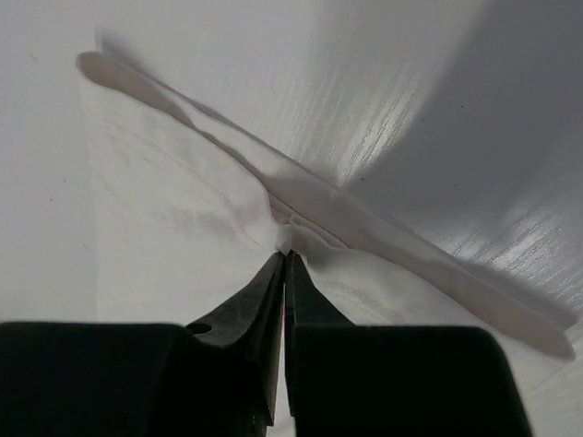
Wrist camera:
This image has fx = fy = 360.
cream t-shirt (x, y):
(181, 210)
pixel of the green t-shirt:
Not in view
